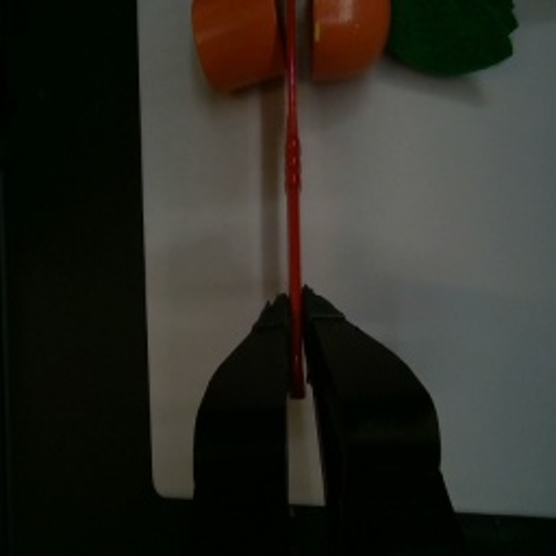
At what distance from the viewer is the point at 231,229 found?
0.18 m

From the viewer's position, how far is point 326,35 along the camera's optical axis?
139 mm

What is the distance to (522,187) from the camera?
0.16 metres

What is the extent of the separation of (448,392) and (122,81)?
209mm

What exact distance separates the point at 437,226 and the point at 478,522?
104 millimetres

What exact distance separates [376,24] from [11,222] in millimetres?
210

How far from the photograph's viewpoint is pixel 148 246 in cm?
18.3

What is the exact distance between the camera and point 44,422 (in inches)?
7.42

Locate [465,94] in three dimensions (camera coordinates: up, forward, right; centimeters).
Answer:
(6.5, 16.2, 8.9)

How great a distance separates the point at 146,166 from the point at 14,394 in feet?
0.41

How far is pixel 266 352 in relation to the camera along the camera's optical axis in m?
0.10

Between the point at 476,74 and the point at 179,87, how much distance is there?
15.0cm

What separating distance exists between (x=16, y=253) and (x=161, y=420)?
11.3 centimetres

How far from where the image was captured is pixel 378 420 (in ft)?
0.24

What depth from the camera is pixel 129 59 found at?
0.619ft

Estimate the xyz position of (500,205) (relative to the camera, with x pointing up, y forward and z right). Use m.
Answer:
(0.025, 0.158, 0.104)

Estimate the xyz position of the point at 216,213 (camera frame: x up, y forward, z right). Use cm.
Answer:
(2.4, 17.8, -3.3)

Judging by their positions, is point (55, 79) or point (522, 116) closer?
point (522, 116)

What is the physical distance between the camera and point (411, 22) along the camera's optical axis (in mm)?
154
